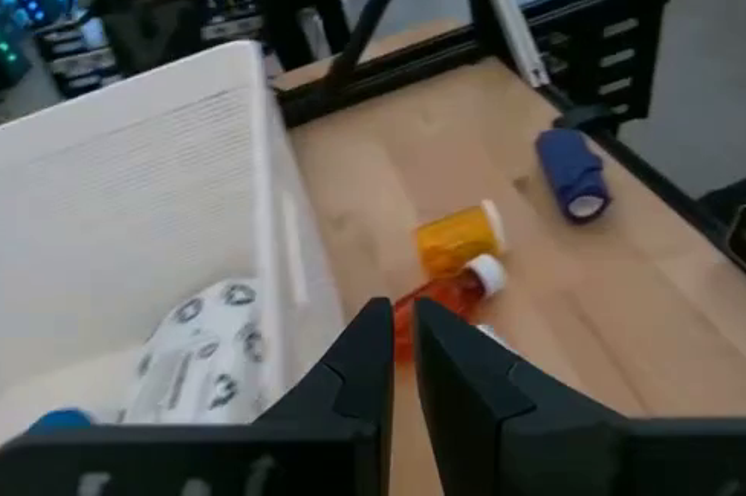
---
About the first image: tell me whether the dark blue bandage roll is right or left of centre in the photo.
right
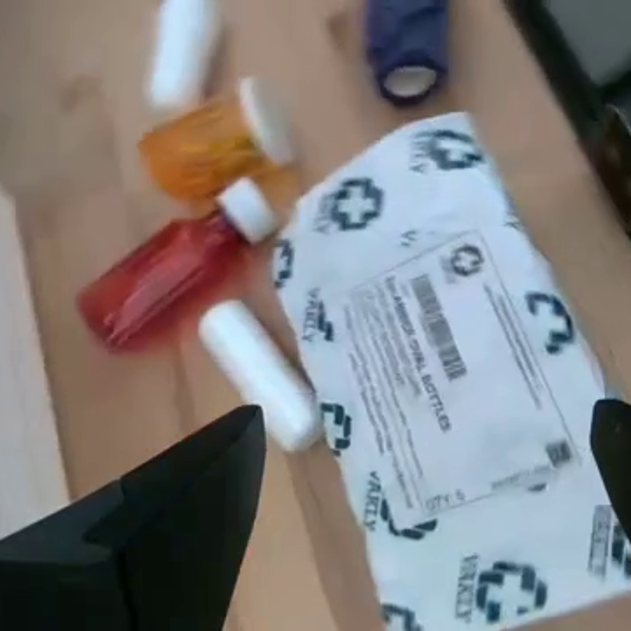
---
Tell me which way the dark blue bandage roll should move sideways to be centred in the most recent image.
left
